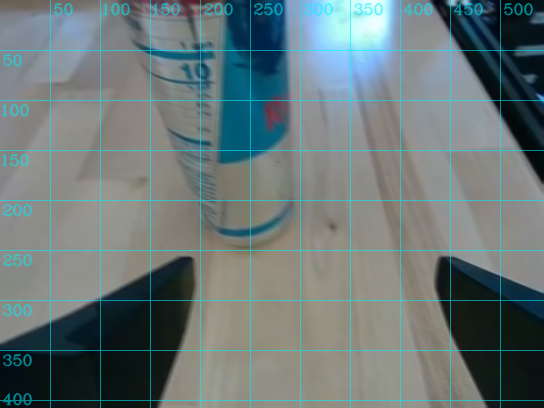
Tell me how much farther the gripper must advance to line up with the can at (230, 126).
1.6 inches
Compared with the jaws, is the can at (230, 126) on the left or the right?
left
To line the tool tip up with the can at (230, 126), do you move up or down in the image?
up
